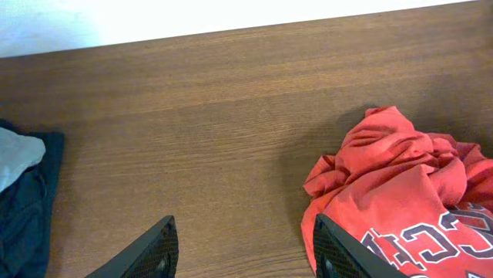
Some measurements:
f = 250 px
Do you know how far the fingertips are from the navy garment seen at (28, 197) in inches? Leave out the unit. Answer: 14.5
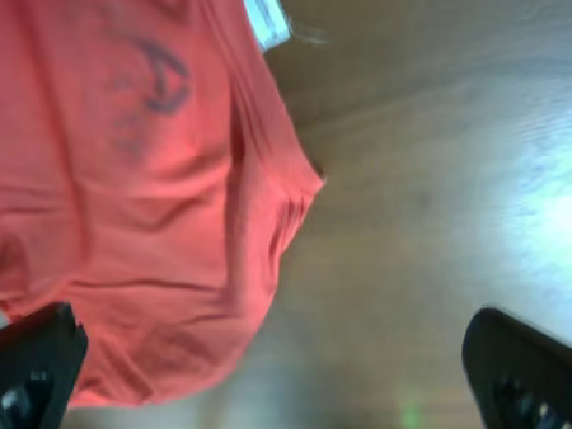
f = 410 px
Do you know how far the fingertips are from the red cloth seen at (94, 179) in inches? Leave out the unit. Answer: 8.7
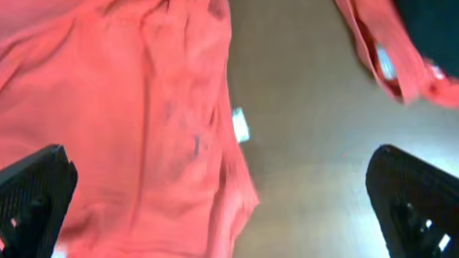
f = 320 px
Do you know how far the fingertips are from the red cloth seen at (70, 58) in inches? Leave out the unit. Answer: 16.0
